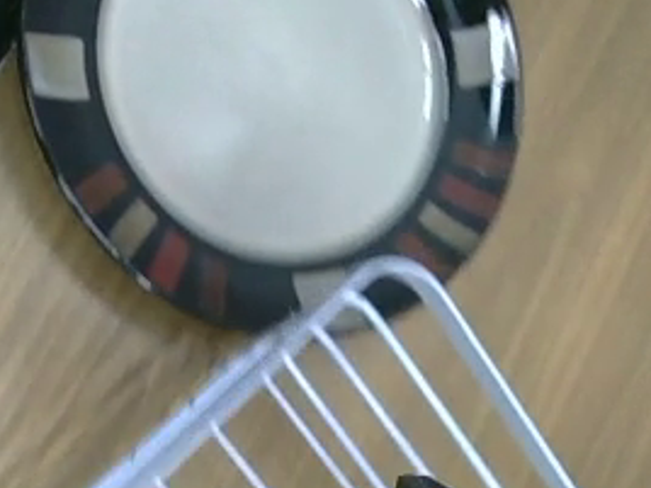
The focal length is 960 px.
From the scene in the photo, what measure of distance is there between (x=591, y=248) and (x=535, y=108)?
0.241 ft

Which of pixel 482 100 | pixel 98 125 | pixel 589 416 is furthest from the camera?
pixel 589 416

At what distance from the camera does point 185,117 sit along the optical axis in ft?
1.266

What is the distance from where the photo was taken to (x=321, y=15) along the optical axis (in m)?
0.424

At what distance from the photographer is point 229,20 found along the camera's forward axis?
1.318 ft

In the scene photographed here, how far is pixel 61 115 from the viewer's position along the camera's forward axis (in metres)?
0.348

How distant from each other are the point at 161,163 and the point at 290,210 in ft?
0.191

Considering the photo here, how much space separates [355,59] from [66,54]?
0.131 metres

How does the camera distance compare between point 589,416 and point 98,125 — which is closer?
point 98,125

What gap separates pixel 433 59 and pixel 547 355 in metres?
0.149

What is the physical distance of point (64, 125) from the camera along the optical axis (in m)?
0.348

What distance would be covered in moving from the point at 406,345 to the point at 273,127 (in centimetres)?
11.2

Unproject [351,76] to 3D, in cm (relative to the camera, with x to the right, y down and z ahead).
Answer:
(0.9, -7.0, 42.7)

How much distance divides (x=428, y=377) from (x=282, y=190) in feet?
0.355

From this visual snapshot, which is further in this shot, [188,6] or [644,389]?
[644,389]

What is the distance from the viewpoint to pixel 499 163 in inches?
17.42

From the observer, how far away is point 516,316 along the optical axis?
1.535 ft

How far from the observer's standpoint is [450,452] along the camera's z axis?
436mm

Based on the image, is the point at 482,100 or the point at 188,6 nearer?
the point at 188,6

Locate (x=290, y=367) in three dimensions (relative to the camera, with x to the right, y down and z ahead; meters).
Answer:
(-0.015, 0.051, 0.394)

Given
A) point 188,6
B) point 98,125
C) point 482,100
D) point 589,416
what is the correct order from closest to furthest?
point 98,125 → point 188,6 → point 482,100 → point 589,416

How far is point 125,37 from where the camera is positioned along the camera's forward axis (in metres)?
0.376

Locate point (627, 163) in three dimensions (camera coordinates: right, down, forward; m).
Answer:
(0.147, -0.038, 0.515)
